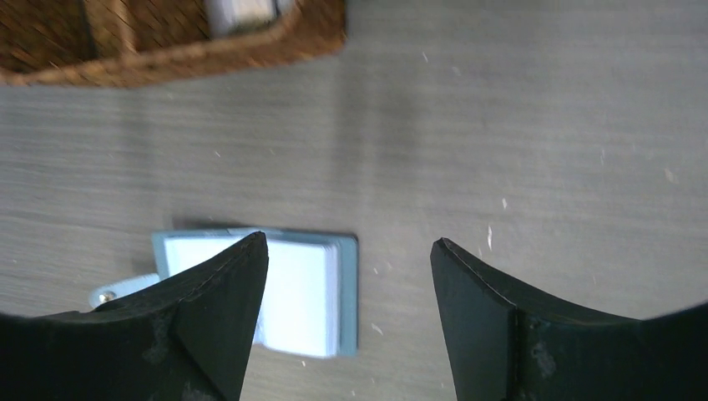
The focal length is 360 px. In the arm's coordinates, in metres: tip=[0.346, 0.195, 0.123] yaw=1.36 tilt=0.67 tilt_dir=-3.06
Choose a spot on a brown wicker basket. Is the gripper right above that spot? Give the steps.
Brown wicker basket: at (139, 35)
Going straight down, the gripper lands at: (385, 188)
Gap right in the image: about -0.135 m
Gap up in the image: about 0.094 m
Image right, in the arm's axes = (cos(yaw), sin(yaw)) = (cos(1.36), sin(1.36)) = (0.209, 0.978)
Image up, in the arm's axes = (-sin(yaw), cos(yaw)) = (-0.978, 0.209)
Move = gap right * image right + gap up * image up = -0.135 * (0.209, 0.978) + 0.094 * (-0.978, 0.209) = (-0.120, -0.112) m
New position = tip + move = (0.346, 0.195) + (-0.120, -0.112) = (0.226, 0.083) m
Distance to move = sqrt((-0.120)^2 + (-0.112)^2) = 0.164 m
Lined up (within 0.02 m)? 0.164 >= 0.02, so no
